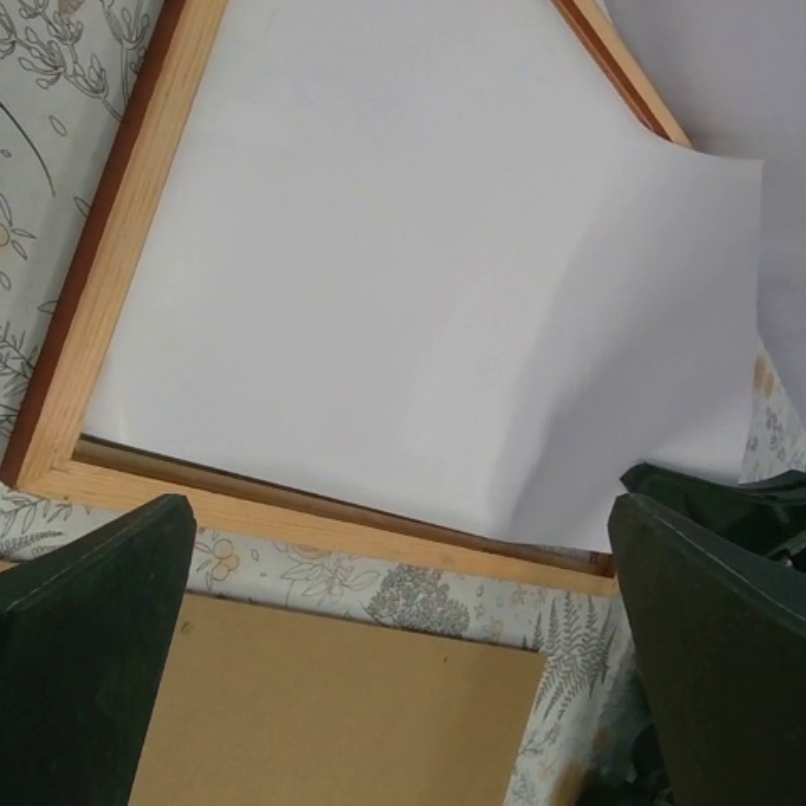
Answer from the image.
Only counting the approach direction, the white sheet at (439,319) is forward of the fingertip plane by 20.1 cm.
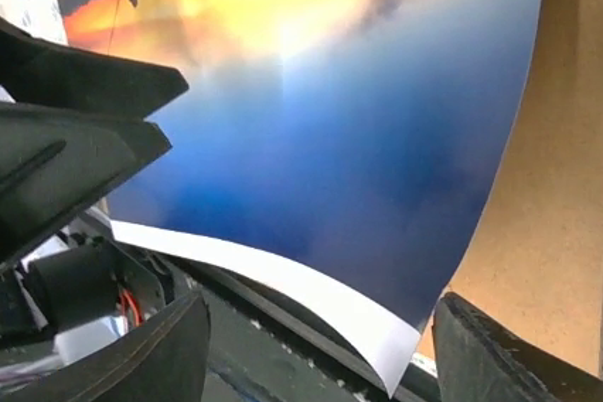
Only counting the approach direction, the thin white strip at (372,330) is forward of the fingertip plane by 5.6 cm.
